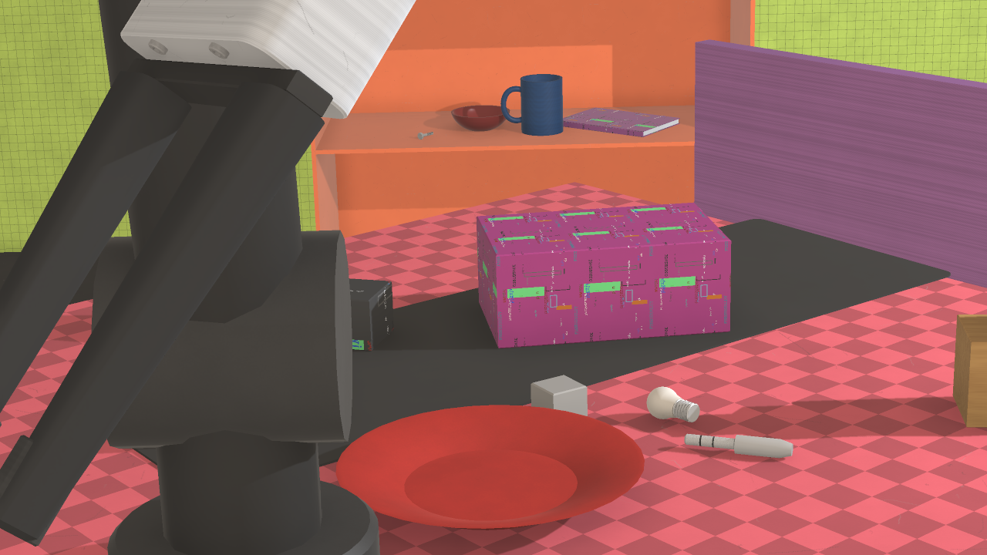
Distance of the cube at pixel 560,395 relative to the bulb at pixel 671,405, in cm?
6.8 cm
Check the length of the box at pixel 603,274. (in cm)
17.9 cm
